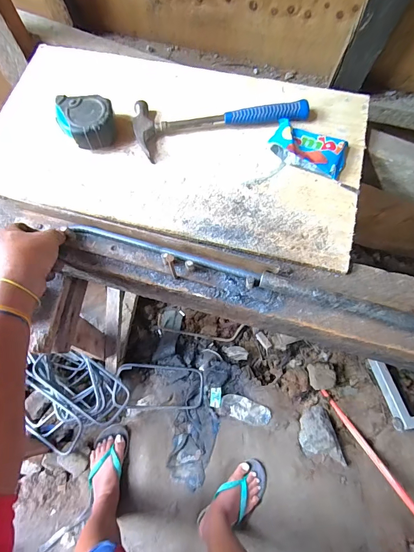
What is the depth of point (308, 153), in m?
0.463
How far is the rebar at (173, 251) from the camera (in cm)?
44.4
